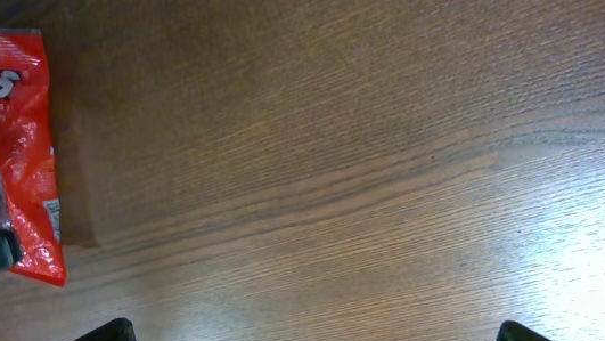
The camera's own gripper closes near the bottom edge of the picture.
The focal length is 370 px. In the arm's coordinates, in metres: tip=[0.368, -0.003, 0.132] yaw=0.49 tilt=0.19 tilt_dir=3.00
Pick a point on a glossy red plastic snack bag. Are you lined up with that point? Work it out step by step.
Glossy red plastic snack bag: pixel (1, 131)
Spot straight below the gripper: (350, 191)
Error right in the picture ≈ -0.211 m
Error up in the picture ≈ 0.036 m
Picture right, in the arm's axes = (cos(yaw), sin(yaw)) = (cos(0.49), sin(0.49)) = (0.882, 0.471)
Picture up, in the arm's axes = (-sin(yaw), cos(yaw)) = (-0.471, 0.882)
Move = error right × picture right + error up × picture up = -0.211 × (0.882, 0.471) + 0.036 × (-0.471, 0.882) = (-0.203, -0.068) m
Target = tip + move = (0.368, -0.003) + (-0.203, -0.068) = (0.165, -0.071) m
Length of the move = √((-0.203)² + (-0.068)²) = 0.214 m
Lined up (within 0.02 m)? 0.214 ≥ 0.02, so no
